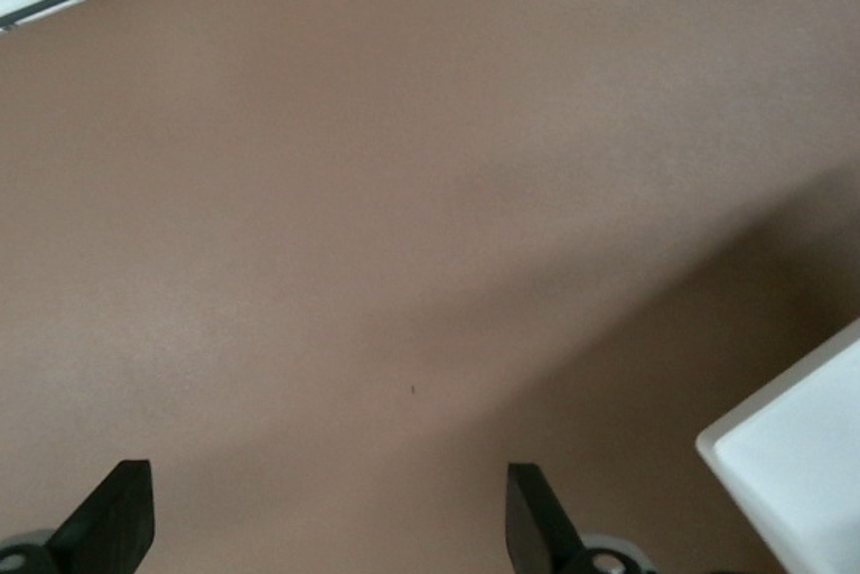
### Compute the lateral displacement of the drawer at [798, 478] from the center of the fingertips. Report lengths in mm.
Right 168 mm

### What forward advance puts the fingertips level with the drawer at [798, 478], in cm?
Approx. 5.3 cm

